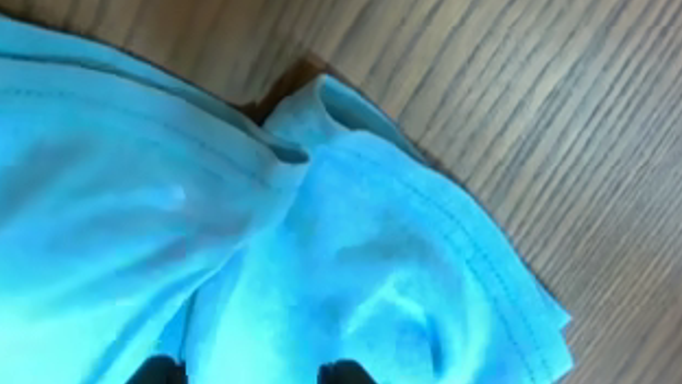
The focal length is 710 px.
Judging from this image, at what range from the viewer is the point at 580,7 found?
8.48 inches

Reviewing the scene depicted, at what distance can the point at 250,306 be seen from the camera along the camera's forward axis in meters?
0.227

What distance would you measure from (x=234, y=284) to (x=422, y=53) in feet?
0.297

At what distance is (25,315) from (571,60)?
18.0 cm

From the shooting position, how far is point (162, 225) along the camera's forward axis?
0.203 meters

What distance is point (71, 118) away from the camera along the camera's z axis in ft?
0.614

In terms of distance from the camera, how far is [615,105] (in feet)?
0.766

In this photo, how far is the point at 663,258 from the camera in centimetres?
26.7

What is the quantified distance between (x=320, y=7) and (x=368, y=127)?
0.127 ft

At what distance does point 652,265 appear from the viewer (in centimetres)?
26.7

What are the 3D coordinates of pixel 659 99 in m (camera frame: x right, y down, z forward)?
(0.100, -0.030, 0.237)

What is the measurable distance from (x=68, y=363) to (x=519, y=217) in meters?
0.152

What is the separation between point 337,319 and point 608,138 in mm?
104

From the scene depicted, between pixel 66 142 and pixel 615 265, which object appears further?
pixel 615 265

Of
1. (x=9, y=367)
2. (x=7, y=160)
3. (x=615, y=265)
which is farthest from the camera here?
(x=615, y=265)

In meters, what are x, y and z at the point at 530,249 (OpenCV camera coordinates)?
(0.062, 0.019, 0.250)

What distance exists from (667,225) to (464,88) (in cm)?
9.6

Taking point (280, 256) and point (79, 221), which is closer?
point (79, 221)

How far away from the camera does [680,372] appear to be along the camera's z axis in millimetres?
294

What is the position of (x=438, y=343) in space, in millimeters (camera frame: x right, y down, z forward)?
(31, 50, 247)

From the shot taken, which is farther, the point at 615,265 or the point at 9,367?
the point at 615,265

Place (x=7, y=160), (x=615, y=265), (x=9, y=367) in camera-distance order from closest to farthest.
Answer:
(x=7, y=160) < (x=9, y=367) < (x=615, y=265)

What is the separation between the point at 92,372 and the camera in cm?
22.1
